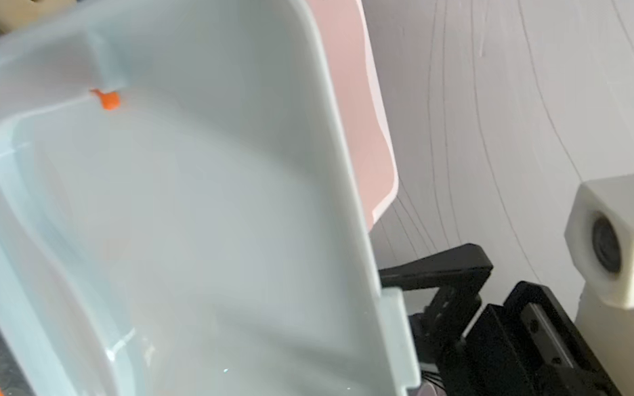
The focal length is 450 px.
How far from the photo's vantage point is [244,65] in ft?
0.419

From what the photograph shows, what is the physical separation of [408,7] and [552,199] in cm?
25.7

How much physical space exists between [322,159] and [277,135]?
0.016 m

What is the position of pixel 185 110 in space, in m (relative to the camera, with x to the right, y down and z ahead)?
(-0.042, -0.026, 0.141)

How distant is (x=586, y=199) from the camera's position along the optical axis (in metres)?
0.163

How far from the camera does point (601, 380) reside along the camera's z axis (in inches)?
7.50

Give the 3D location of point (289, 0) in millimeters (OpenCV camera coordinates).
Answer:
(-7, -46, 113)

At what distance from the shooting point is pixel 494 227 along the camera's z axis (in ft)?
1.925

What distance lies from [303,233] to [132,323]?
0.097 metres

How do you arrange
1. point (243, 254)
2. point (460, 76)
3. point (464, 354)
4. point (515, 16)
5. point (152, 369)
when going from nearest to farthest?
point (243, 254), point (152, 369), point (464, 354), point (515, 16), point (460, 76)

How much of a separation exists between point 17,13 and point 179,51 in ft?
0.736

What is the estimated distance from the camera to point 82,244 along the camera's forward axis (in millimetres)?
181

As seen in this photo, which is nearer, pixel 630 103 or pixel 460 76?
pixel 630 103

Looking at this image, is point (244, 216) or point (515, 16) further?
point (515, 16)

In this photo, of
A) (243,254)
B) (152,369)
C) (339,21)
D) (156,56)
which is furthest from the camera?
(339,21)

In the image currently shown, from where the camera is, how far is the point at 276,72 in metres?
0.125

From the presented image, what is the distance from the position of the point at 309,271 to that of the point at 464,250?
0.405 ft

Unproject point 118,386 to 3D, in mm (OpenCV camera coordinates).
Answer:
(-91, 81, 201)

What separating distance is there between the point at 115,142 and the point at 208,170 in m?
0.037

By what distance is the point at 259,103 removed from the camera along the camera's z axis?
132 mm

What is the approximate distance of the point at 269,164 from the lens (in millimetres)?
141

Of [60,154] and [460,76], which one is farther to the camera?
[460,76]

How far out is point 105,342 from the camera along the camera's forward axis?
0.637ft
